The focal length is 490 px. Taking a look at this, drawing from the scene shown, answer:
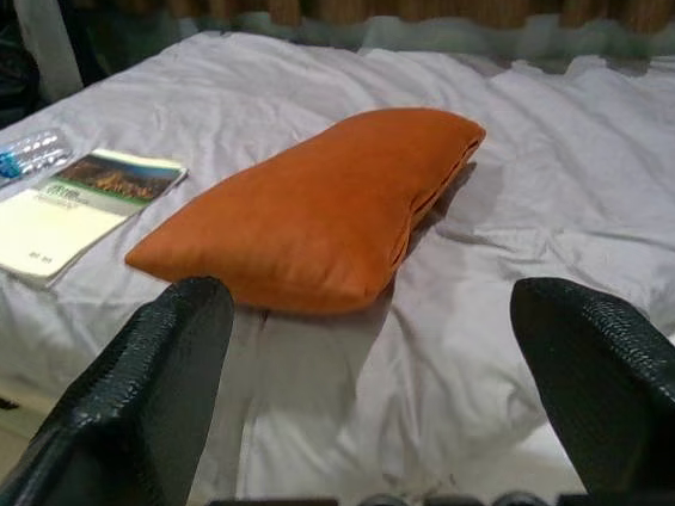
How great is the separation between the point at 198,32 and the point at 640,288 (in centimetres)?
130.5

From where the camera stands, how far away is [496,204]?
2.083 ft

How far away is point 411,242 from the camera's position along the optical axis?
0.52 metres

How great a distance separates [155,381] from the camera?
2.53 inches

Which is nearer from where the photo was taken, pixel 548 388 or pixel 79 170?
pixel 548 388

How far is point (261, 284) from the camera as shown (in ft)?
1.26

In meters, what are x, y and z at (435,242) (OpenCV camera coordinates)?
(0.106, -0.011, 0.524)

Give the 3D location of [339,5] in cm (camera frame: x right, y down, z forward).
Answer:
(0.6, -58.3, 114.1)

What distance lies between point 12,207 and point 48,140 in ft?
0.65

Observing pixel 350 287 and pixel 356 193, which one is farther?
pixel 356 193

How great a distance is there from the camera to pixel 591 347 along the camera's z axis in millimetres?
72

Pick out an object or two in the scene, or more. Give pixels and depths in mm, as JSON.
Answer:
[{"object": "pillow", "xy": [321, 210], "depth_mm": 402}]

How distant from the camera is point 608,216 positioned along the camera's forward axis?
588 mm

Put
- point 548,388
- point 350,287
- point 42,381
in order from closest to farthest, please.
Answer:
1. point 548,388
2. point 350,287
3. point 42,381

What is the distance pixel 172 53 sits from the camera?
4.186 ft

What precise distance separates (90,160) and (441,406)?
0.71 meters

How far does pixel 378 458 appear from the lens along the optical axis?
40.0 cm

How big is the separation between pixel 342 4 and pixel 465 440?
105.9 centimetres
